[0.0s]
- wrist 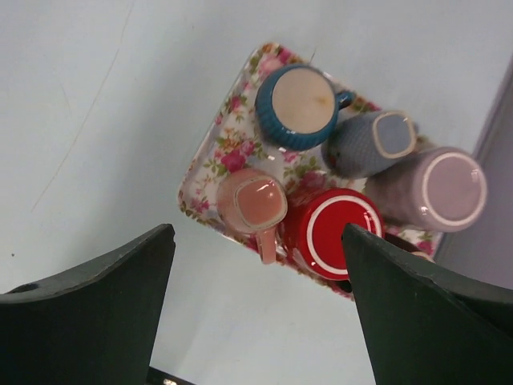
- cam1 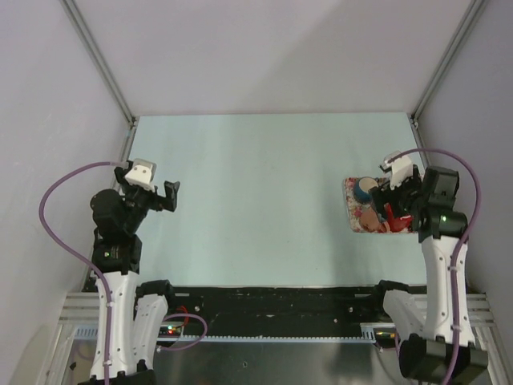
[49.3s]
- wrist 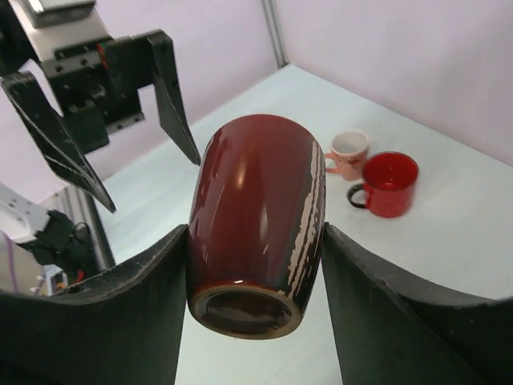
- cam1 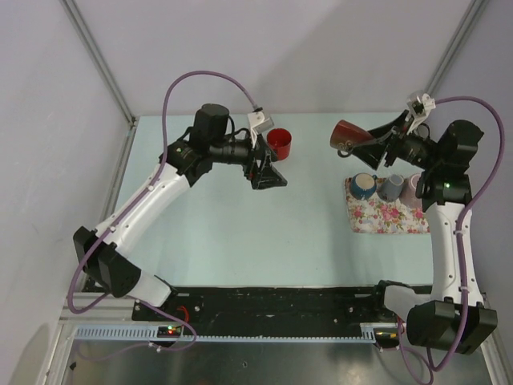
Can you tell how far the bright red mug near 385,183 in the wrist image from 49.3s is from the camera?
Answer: 0.569 metres
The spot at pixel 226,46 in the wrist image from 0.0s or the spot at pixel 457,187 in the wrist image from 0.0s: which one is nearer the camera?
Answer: the spot at pixel 457,187 in the wrist image from 0.0s
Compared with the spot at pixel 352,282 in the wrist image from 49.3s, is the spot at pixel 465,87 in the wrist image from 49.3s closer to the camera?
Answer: no
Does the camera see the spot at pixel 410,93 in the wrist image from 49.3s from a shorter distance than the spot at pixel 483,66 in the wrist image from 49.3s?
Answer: no
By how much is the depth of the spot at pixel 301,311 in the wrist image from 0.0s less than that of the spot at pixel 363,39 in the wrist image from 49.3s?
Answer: 0.319 metres
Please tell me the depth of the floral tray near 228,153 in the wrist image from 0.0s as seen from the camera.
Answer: 0.345 metres
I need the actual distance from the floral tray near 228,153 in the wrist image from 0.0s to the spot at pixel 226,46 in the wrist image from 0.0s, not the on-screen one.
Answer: 0.120 metres
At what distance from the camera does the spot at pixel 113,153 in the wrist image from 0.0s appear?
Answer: 0.325 metres
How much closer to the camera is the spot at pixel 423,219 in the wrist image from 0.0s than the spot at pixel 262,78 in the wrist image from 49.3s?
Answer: 0.727 metres
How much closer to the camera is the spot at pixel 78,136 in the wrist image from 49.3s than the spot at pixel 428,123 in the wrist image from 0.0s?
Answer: 0.099 metres
